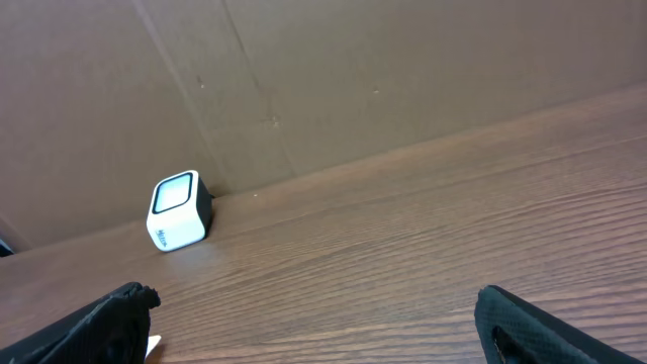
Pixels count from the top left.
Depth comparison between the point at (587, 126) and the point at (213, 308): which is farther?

the point at (587, 126)

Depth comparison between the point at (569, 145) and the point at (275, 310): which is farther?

the point at (569, 145)

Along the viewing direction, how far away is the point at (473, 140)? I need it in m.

0.550 m

